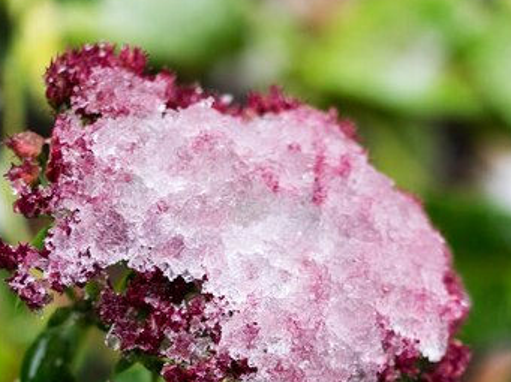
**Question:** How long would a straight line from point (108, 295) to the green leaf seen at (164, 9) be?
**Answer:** around 0.180 meters

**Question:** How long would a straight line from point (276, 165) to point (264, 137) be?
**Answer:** around 0.005 meters

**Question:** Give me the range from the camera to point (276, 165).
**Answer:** around 0.235 meters

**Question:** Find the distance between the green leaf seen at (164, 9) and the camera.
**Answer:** around 0.395 meters

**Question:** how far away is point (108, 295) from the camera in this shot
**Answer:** around 0.229 meters

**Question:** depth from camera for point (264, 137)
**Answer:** around 0.237 meters

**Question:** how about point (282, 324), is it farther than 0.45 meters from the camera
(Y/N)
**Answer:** N

